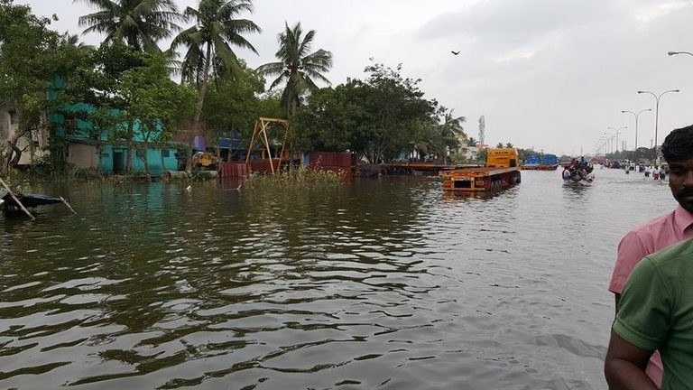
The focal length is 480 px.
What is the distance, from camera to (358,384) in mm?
4281

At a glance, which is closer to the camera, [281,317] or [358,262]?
[281,317]

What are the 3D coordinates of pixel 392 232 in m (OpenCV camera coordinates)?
(1.24, 1.02, 12.97)

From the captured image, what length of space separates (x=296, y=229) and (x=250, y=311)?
6.86m

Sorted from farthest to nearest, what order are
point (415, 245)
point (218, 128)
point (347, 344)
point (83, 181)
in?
1. point (218, 128)
2. point (83, 181)
3. point (415, 245)
4. point (347, 344)

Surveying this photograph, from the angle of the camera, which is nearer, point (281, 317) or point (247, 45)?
point (281, 317)

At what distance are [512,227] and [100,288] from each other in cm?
1061

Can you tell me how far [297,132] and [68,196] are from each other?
22785 millimetres

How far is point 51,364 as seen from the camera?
4.67 meters

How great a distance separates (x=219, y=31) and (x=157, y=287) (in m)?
32.2

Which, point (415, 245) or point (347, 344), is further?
point (415, 245)

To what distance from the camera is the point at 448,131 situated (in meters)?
76.4

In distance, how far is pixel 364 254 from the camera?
10.0 metres

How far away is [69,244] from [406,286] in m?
7.95

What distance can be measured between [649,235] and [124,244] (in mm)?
10656

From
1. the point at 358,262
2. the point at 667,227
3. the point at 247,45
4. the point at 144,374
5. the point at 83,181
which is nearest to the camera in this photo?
the point at 667,227

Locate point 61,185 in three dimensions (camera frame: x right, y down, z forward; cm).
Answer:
(-1715, -57, 2881)

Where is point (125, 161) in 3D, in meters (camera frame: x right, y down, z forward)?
(-19.24, -2.95, 41.72)

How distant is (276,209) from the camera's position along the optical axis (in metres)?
17.7

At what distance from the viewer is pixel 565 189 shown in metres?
30.8

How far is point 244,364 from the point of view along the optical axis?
4.66 meters

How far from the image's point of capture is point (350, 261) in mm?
9289

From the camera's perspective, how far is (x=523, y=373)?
4.55m
